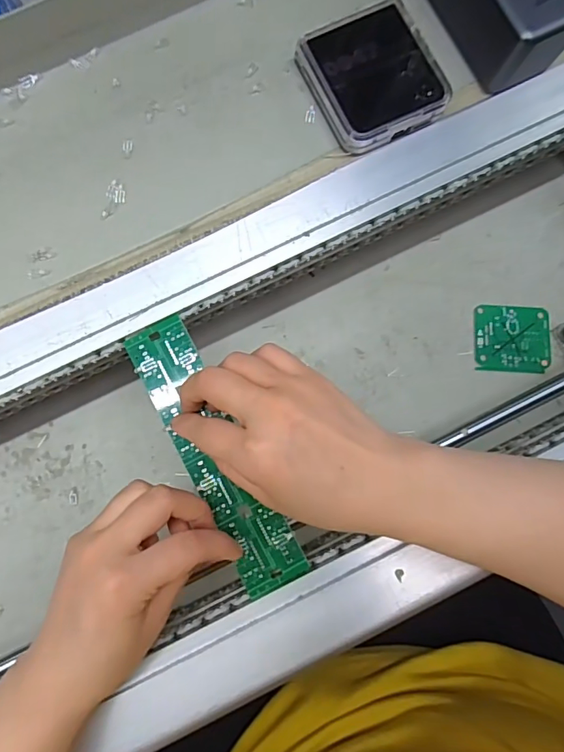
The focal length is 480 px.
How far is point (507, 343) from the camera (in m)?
0.426
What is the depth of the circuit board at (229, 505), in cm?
31.6
